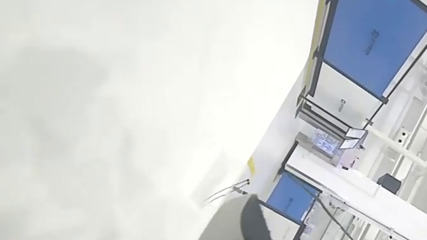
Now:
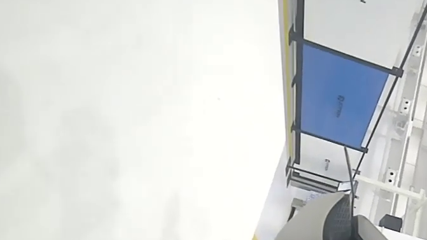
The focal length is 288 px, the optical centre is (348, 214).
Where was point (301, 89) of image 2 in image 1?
[335, 10]
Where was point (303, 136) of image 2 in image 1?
[325, 66]
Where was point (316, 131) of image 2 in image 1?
[339, 65]
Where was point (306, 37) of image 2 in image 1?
out of view
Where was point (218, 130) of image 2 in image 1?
[238, 18]
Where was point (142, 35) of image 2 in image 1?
out of view
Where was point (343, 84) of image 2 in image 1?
[383, 18]
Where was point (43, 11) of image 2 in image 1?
out of view
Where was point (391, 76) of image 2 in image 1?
out of view
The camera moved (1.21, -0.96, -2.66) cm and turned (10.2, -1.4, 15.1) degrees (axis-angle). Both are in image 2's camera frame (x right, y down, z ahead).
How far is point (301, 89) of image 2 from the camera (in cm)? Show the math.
Same point in image 1: (335, 10)
Lens distortion: small
With the camera's turn undone = (335, 10) rotated by (-10.2, 1.4, -15.1) degrees = (302, 87)
Disparity in y = 87 − 89 = -2 px, too small to triangulate
Estimated depth ≈ 287.8 cm
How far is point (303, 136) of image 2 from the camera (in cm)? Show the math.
Same point in image 1: (325, 66)
Lens distortion: small
With the camera's turn undone = (325, 66) rotated by (-10.2, 1.4, -15.1) degrees = (305, 135)
Disparity in x = 305 − 303 = 2 px, too small to triangulate
Estimated depth ≈ 361.7 cm
